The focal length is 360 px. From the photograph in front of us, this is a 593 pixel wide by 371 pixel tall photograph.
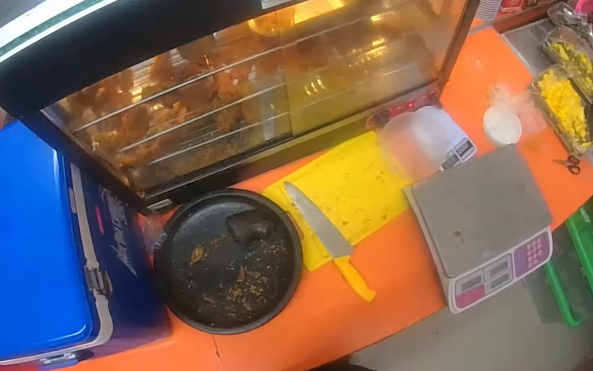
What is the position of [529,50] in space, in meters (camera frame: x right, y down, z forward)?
(0.851, -0.434, 1.022)

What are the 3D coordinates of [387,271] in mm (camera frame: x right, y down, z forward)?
(220, 210, 835)

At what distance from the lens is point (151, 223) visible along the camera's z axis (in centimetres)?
85.9

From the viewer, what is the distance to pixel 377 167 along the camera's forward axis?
933mm

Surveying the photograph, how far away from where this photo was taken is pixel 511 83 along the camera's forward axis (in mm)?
959

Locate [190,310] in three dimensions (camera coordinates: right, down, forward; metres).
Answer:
(-0.243, 0.306, 0.803)

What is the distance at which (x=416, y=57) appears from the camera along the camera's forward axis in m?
0.875

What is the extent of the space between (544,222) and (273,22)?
78.0 cm

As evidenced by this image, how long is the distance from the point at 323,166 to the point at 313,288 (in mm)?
314

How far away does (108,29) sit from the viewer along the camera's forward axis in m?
0.394

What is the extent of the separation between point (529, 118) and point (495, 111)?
0.119 metres

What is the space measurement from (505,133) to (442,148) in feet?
0.704

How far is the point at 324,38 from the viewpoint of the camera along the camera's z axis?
68.3 cm

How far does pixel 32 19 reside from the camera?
322mm

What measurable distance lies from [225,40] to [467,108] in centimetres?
72.4

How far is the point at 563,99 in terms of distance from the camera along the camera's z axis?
36.07 inches

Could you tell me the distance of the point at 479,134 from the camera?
936 mm

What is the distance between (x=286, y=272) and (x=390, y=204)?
12.22 inches
